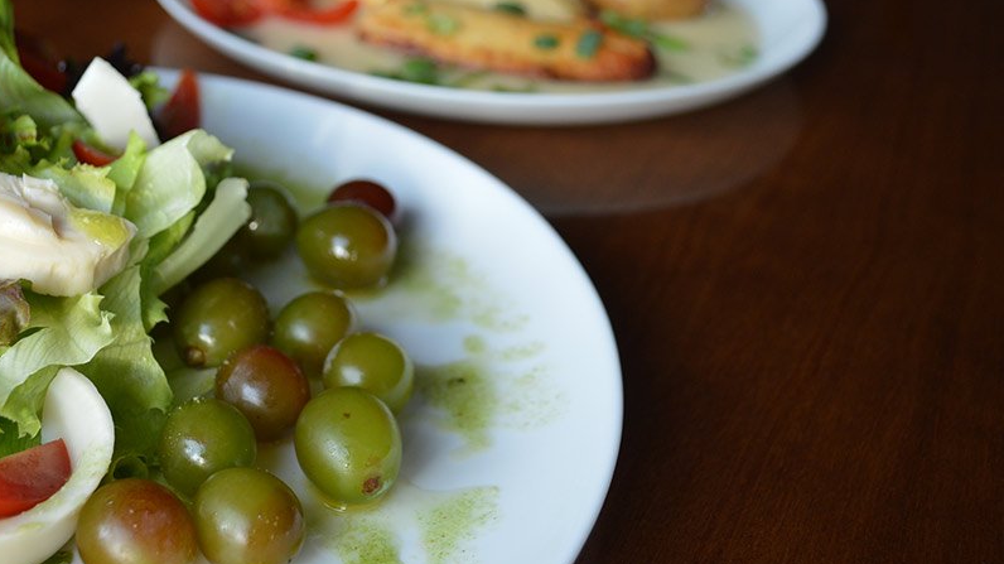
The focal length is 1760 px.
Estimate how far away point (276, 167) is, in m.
0.485
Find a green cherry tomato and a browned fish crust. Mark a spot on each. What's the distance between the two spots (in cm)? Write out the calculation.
Green cherry tomato: at (136, 539), depth ≈ 33.2 cm
Browned fish crust: at (506, 39), depth ≈ 59.9 cm
Gap in the image plane ≈ 14.6 cm
Depth gap = 59.9 - 33.2 = 26.7 cm
Total distance = √(gap in the image plane² + depth gap²) = √(14.6² + 26.7²) = 30.4 cm
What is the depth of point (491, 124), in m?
0.547
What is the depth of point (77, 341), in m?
0.369
